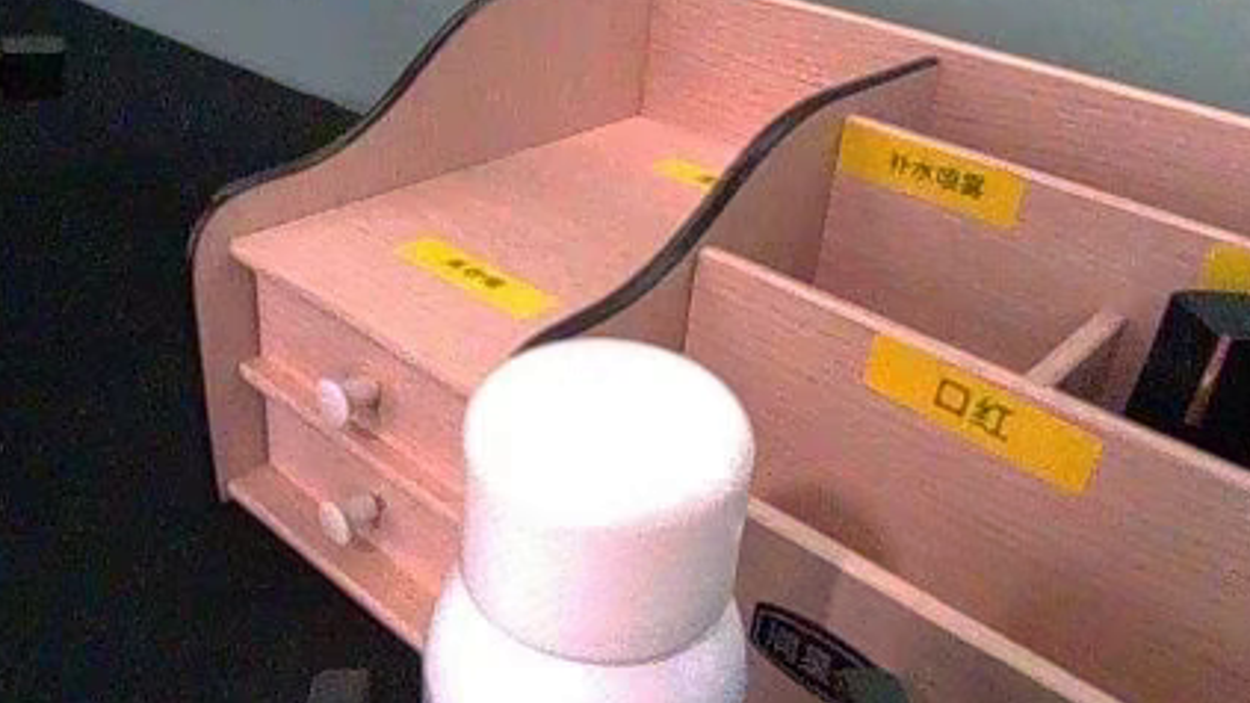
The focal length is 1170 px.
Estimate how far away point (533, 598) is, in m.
0.14
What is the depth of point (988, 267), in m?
0.29
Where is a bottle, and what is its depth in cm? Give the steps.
Location: (580, 663)
Endpoints: (427, 650), (743, 662)
Apparent size = √((743 - 427)² + (662 - 650)²) = 316 px
True size ≈ 4.1 cm
Depth = focal length × true size / apparent size = 1170 × 4.1 / 316 = 15.2 cm
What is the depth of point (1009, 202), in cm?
28.0
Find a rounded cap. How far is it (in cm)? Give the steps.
Location: (607, 447)
Endpoints: (469, 497), (747, 503)
Apparent size = √((747 - 469)² + (503 - 497)²) = 278 px
True size ≈ 3.3 cm
Depth = focal length × true size / apparent size = 1170 × 3.3 / 278 = 13.9 cm
